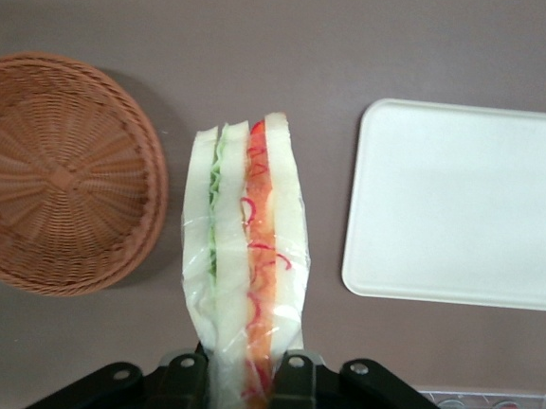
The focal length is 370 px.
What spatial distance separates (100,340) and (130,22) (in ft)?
1.446

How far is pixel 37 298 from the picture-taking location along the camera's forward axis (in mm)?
524

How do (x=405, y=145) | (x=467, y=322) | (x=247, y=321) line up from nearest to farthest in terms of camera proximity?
(x=247, y=321) → (x=405, y=145) → (x=467, y=322)

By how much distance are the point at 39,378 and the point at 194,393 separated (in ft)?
1.962

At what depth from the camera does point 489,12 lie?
18.01 inches

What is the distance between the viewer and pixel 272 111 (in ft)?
1.571

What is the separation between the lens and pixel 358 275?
51.1 cm

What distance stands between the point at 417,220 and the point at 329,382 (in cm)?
43.0

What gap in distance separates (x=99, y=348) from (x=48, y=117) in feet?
1.092

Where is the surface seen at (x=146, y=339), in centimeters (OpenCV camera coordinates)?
(-18.6, 19.9, 53.4)

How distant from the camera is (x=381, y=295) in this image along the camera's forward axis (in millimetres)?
515

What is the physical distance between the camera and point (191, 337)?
20.96 inches

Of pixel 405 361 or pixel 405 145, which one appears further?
pixel 405 361

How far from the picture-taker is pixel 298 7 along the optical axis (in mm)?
457

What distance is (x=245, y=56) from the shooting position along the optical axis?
46.7 cm

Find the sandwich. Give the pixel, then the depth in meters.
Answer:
(245, 246), 0.123 meters

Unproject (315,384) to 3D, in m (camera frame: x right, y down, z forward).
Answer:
(0.012, 0.052, 0.104)

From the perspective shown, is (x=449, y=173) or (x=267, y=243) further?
(x=449, y=173)
